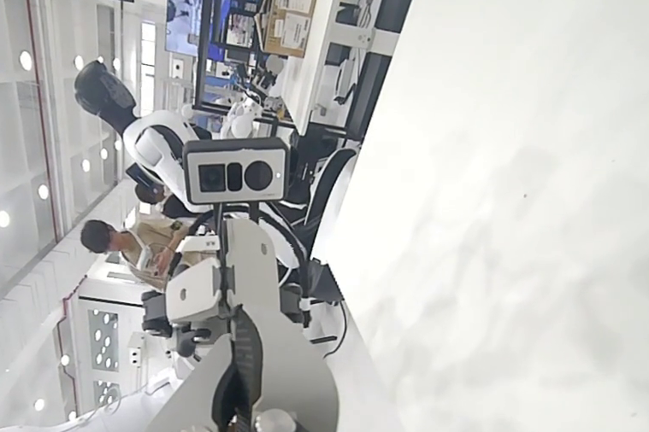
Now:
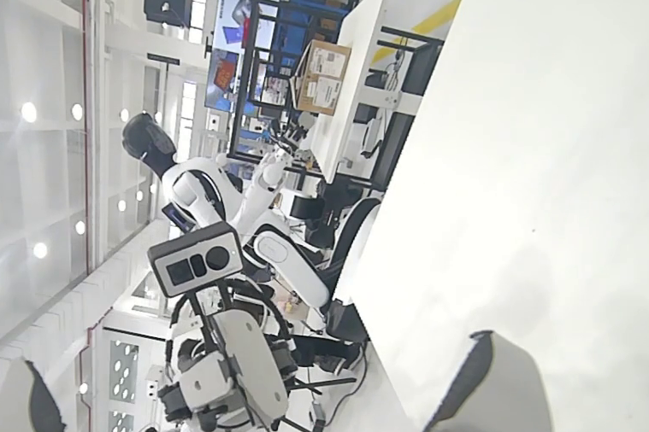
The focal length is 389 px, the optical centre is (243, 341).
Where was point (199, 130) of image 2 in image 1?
[162, 77]
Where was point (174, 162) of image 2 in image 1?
[135, 117]
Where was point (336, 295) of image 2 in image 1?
[313, 255]
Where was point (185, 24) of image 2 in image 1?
out of view
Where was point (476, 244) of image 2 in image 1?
[455, 213]
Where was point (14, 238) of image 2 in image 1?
out of view
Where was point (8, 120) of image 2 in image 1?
out of view
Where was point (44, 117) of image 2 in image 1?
out of view
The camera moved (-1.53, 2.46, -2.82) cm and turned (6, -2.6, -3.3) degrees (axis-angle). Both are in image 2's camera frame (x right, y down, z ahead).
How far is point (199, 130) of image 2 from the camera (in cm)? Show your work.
Match in image 1: (162, 77)
Lens distortion: small
Corrected for the turn = (162, 77) rotated by (-6, 2.6, 3.3) degrees = (198, 131)
Disparity in x = 198 - 199 = -1 px, too small to triangulate
Depth by eye: about 572.7 cm
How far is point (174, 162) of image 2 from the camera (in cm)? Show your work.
Match in image 1: (135, 117)
Lens distortion: small
Corrected for the turn = (135, 117) rotated by (-6, 2.6, 3.3) degrees = (170, 165)
Disparity in x = 170 - 174 = -4 px, too small to triangulate
Depth by eye: about 180.2 cm
